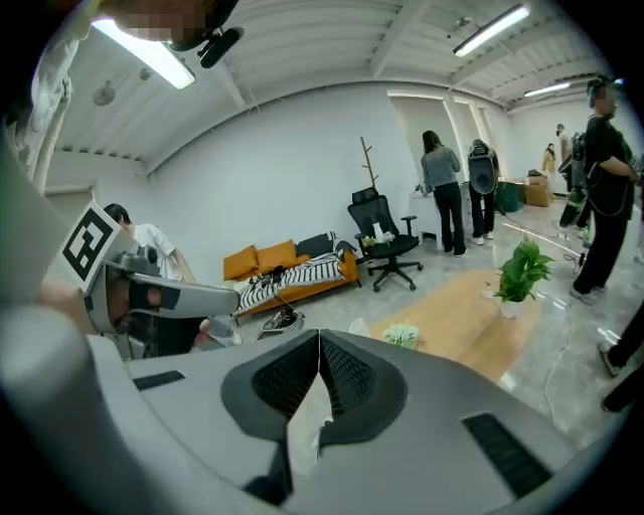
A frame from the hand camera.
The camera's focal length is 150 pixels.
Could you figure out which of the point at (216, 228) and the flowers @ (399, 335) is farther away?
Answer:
point at (216, 228)
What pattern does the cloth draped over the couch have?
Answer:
The cloth has black and white stripes.
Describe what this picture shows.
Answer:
A wide-angle view past a grey gripper shows a white-walled room with a couch, an office chair, a wooden table with a potted plant, and several people standing around.
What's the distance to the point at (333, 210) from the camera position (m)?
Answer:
2.10
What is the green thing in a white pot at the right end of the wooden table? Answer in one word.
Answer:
Plant
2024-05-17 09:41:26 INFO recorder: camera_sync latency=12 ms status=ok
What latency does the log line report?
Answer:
The log line reports a latency of 12 ms.
